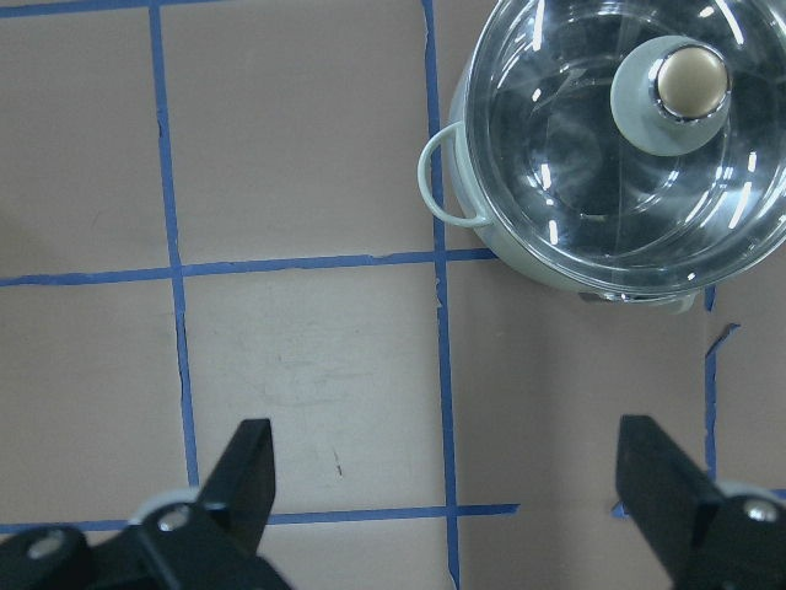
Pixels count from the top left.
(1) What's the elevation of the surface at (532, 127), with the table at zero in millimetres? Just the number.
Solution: 32
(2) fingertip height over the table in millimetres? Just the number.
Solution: 355
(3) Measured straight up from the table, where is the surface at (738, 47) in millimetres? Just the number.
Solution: 102
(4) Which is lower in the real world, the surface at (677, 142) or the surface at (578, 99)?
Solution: surface at (578, 99)
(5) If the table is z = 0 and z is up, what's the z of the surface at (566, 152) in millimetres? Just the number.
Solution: 31
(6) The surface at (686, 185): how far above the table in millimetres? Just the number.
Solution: 53
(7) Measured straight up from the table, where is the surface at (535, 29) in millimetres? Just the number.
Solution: 86
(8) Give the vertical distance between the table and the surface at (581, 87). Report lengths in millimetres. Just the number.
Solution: 38
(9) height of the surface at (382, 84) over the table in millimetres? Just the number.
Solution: 0
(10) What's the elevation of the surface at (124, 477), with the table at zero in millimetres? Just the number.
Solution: 0
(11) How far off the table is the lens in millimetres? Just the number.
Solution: 510
